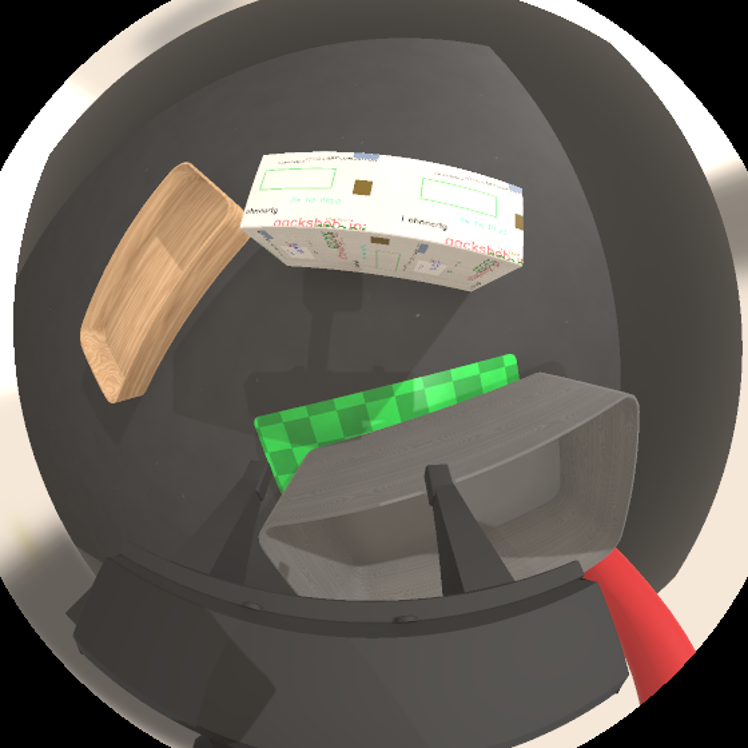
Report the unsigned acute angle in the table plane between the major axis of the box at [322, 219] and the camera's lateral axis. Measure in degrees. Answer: Roughly 8 degrees
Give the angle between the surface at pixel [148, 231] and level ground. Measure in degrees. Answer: Roughly 89 degrees
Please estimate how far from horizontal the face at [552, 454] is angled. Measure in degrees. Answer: Roughly 1 degree
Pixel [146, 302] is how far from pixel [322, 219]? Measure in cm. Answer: Roughly 32cm
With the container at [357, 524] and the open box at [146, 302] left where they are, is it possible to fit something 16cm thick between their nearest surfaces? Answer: Yes
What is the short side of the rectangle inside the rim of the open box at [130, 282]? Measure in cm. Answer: Roughly 15cm
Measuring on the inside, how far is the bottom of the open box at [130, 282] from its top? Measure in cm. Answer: Roughly 6cm
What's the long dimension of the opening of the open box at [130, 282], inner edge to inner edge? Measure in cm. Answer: Roughly 31cm
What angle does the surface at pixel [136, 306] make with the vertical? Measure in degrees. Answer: Roughly 90 degrees
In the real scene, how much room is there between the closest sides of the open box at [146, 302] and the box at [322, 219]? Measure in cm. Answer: Roughly 6cm
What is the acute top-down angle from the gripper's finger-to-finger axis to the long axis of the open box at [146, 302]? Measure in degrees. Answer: Roughly 45 degrees
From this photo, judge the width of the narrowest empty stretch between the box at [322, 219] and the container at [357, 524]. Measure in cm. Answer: Roughly 11cm
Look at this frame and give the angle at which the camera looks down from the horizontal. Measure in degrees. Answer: Roughly 83 degrees
